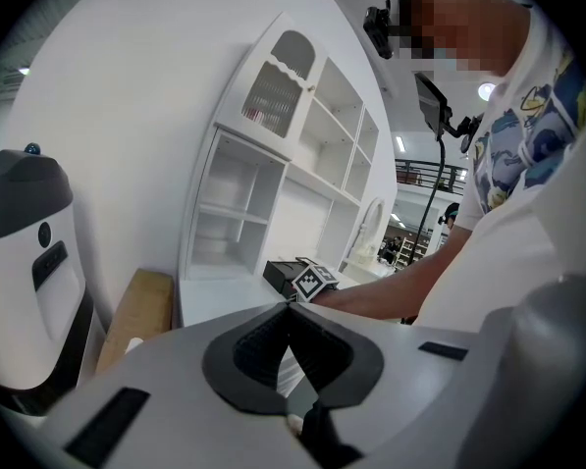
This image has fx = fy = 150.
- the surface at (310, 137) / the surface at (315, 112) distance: 24.8 centimetres
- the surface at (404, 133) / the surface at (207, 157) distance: 570.5 centimetres
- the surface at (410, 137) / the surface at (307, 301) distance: 572.8 centimetres
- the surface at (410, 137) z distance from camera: 341.2 centimetres
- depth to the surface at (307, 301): 30.6 centimetres
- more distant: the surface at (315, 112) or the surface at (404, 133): the surface at (404, 133)
